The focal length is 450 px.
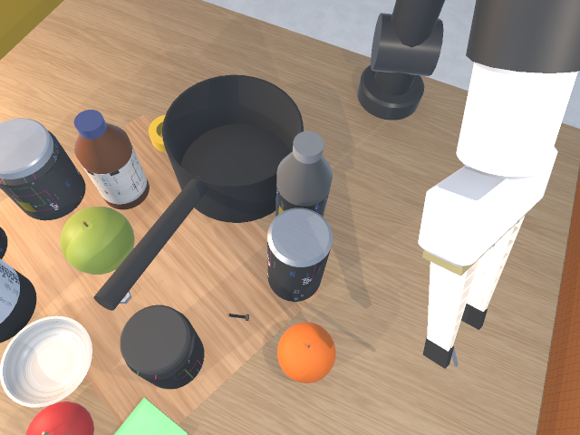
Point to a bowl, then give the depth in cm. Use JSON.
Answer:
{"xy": [45, 362], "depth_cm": 49.4}

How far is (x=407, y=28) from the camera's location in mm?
555

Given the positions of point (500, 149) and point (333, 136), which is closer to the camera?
point (500, 149)

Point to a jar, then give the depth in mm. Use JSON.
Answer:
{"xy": [162, 347], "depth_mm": 413}

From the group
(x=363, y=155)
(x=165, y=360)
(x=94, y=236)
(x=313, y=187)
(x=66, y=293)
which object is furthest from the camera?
(x=363, y=155)

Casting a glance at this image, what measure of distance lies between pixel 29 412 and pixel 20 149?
283 millimetres

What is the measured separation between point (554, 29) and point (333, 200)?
1.402 feet

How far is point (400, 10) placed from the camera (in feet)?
1.794

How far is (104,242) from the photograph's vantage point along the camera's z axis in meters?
0.495

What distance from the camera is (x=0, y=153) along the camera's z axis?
492mm

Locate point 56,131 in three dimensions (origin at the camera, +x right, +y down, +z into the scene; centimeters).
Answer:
(-33.6, -12.3, 64.5)

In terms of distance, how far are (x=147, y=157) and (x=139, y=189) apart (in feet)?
0.246

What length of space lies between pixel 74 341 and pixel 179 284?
0.130m

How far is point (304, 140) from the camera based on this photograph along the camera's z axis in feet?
1.428

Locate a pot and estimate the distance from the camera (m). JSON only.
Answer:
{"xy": [217, 149], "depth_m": 0.636}

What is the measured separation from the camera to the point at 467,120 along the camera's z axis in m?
0.238

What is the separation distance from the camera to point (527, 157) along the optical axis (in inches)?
8.88

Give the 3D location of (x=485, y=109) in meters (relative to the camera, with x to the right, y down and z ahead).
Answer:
(0.097, -0.054, 0.224)

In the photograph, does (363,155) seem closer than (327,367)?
No

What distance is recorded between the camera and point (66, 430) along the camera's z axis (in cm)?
42.1
